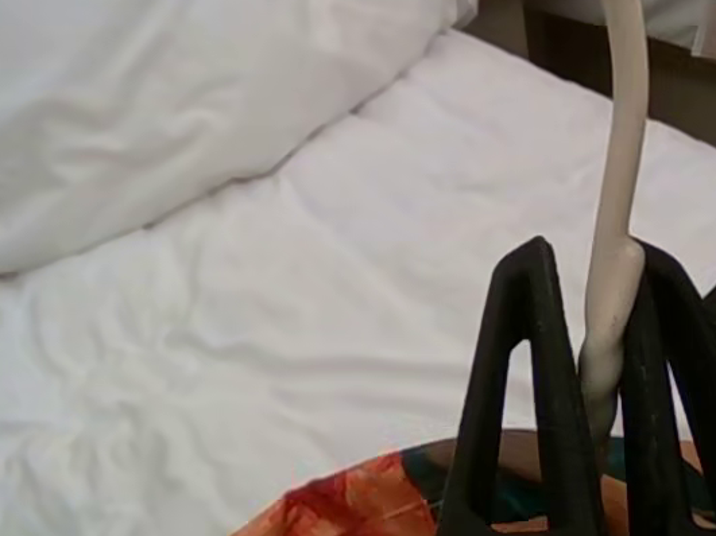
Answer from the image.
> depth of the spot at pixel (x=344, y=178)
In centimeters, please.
roughly 84.0 centimeters
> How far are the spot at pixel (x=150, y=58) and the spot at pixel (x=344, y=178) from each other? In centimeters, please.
roughly 20.0 centimeters
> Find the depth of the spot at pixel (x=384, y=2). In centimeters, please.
roughly 99.3 centimeters
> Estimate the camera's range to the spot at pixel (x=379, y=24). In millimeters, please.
roughly 975 millimeters
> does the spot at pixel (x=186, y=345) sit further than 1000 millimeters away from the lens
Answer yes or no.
no
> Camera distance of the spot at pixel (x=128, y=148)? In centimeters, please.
roughly 83.1 centimeters
